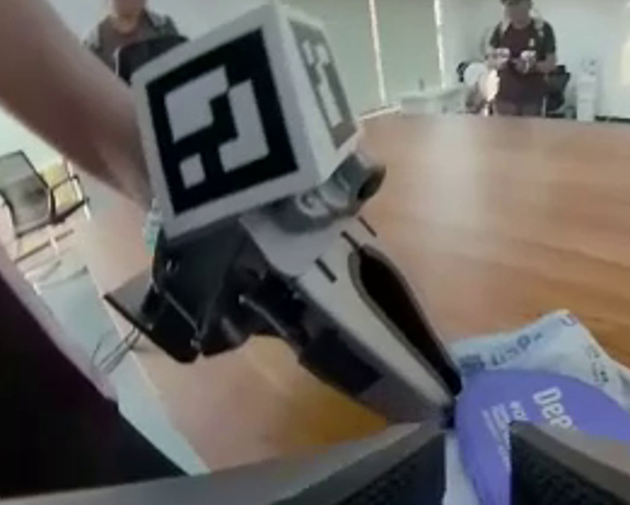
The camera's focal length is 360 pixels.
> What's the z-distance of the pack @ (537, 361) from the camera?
Approx. 16.7cm
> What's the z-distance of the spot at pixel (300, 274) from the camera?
Approx. 14.2cm
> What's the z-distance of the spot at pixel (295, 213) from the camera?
Approx. 14.7cm
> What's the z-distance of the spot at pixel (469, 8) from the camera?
Approx. 565.2cm
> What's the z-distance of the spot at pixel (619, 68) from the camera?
Approx. 414.2cm
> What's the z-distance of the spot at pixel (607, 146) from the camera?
Approx. 50.3cm
